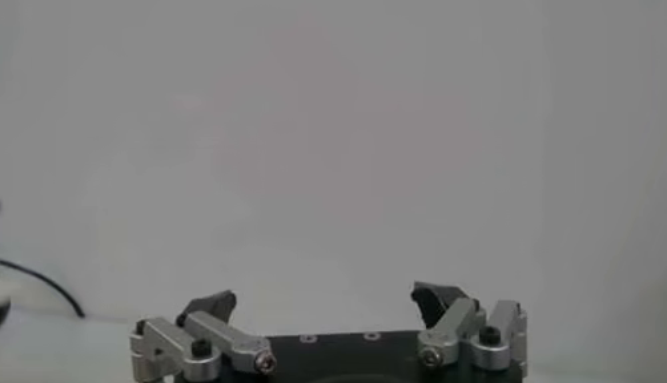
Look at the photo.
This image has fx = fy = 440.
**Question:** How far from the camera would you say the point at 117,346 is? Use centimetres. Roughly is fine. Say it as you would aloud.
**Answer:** Fifty-five centimetres.

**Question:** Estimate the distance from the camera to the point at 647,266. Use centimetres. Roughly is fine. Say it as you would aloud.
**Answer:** Fifty-two centimetres.

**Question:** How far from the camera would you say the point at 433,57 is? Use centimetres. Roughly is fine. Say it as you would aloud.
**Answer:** Fifty centimetres.

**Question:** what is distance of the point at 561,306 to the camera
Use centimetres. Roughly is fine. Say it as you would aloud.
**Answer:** Fifty-four centimetres.

